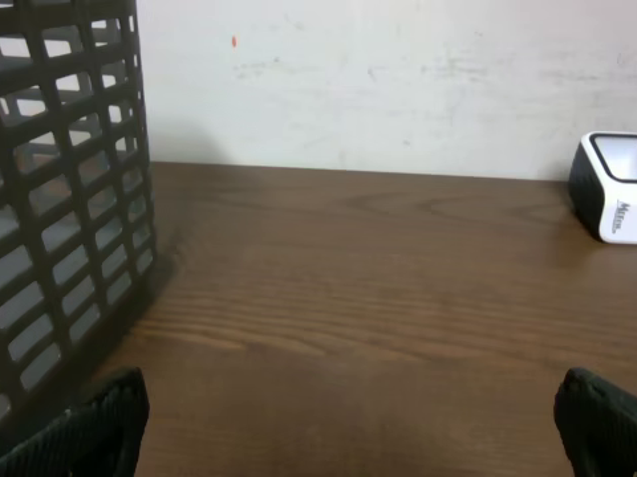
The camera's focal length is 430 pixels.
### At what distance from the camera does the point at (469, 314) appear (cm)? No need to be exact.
Around 35 centimeters.

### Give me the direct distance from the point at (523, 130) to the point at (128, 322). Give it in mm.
Around 502 millimeters.

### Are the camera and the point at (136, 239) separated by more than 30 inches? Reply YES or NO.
NO.

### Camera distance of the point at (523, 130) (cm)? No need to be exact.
Around 54 centimeters.

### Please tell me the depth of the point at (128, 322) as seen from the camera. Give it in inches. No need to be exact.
Around 14 inches.

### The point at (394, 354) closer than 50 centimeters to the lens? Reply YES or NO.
YES.

